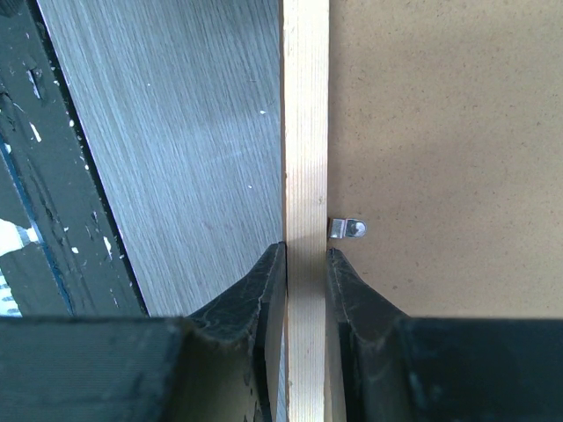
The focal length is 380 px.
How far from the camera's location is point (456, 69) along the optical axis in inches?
5.45

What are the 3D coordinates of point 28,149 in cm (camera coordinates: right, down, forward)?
(-18.1, -4.5, 28.8)

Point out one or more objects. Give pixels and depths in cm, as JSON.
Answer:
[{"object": "brown backing board", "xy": [510, 133], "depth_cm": 14.5}, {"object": "metal clip", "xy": [347, 229], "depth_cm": 15.3}]

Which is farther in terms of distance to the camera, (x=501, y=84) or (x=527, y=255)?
(x=527, y=255)

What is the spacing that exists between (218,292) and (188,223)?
0.183ft

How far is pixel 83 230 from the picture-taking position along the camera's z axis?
0.297m

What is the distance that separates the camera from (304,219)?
139mm

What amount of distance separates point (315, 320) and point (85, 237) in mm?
216

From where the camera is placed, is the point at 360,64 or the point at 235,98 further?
the point at 235,98

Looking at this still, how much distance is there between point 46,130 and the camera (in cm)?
28.1

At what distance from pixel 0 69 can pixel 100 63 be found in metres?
0.075

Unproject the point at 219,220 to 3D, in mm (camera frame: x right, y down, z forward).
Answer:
(-43, 6, 271)

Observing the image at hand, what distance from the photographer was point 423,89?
0.140m

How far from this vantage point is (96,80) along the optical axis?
264 millimetres

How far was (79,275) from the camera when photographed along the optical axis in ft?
1.013

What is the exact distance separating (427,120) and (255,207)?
14.4cm

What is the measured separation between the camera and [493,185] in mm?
153
